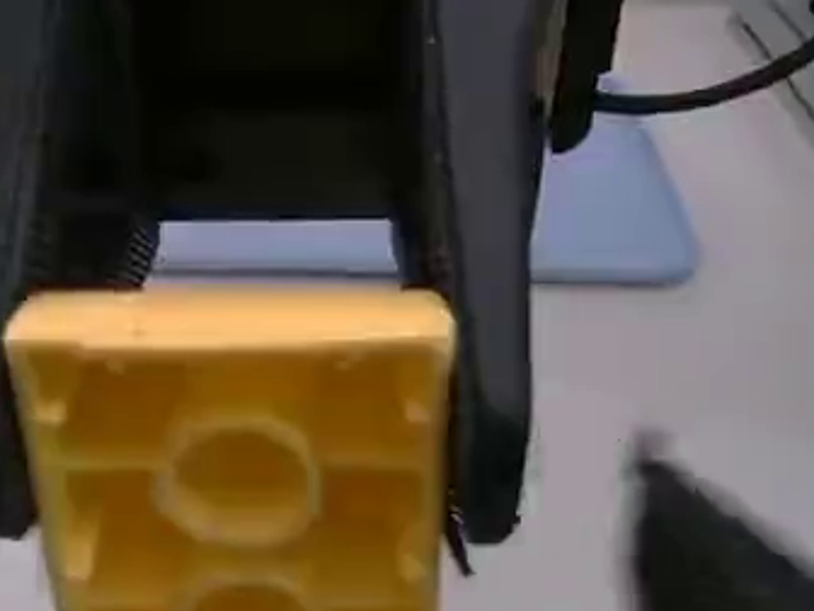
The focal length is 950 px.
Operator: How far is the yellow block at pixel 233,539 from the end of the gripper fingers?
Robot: 2.6 centimeters
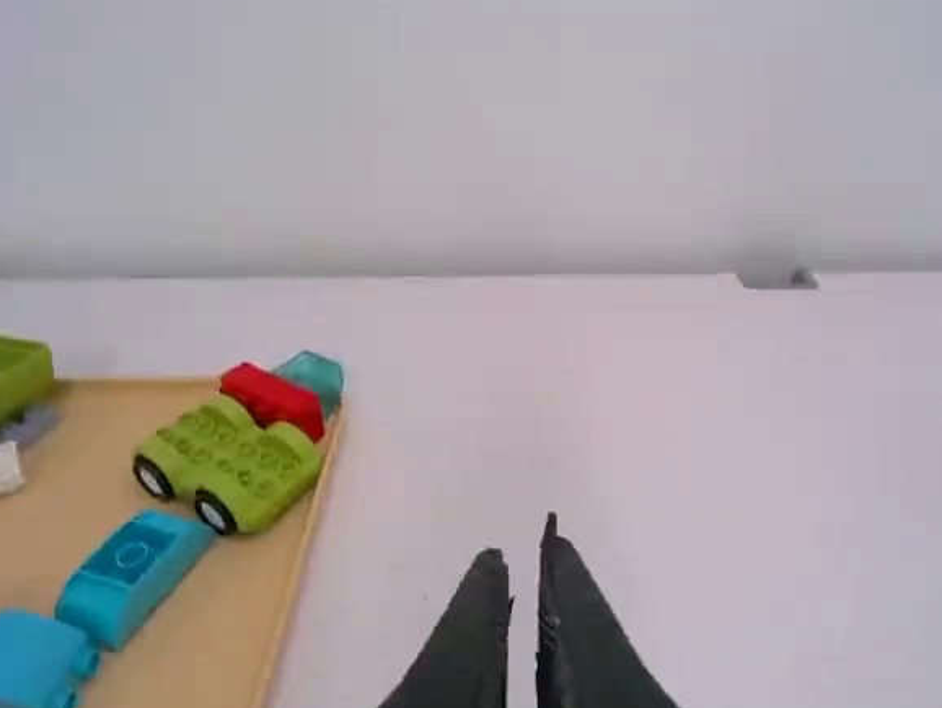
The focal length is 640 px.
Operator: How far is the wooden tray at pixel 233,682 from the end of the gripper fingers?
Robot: 23.1 centimeters
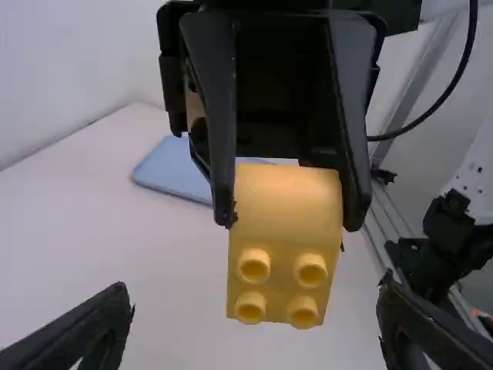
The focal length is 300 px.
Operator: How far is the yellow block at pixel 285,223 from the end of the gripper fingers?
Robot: 2.8 centimeters
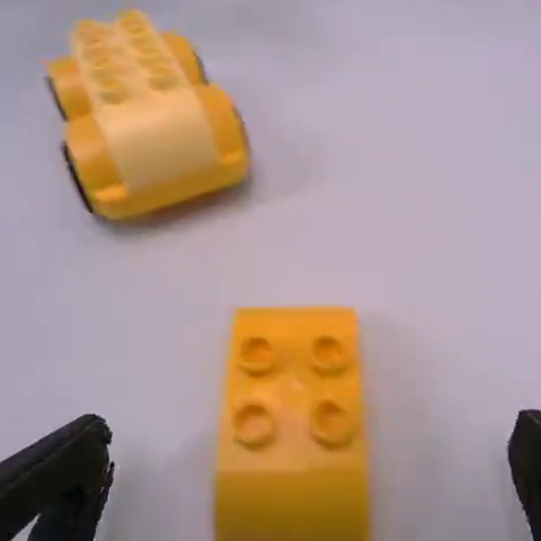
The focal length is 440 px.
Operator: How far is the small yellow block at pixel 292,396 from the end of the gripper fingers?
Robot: 1.0 centimeters
